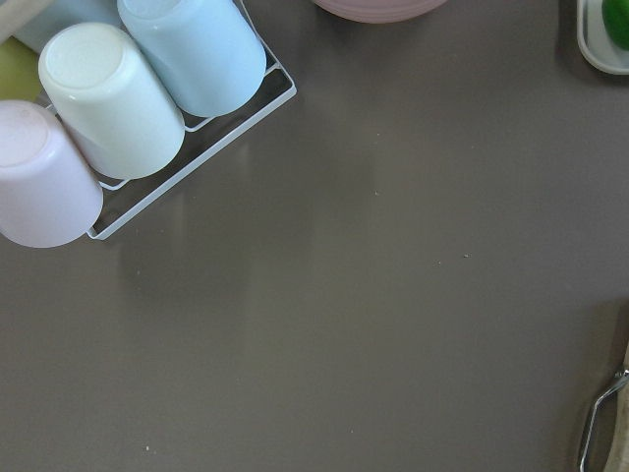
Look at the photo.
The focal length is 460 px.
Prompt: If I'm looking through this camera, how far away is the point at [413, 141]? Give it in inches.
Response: Approximately 15.3 inches.

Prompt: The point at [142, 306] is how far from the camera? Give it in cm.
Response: It's 40.4 centimetres away.

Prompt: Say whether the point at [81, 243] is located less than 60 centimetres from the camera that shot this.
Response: Yes.

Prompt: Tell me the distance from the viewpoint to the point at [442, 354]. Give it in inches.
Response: Somewhere near 14.6 inches.

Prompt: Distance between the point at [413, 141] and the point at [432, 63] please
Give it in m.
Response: 0.070 metres or so.

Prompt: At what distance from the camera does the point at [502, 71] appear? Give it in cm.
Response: 38.4 centimetres, roughly.

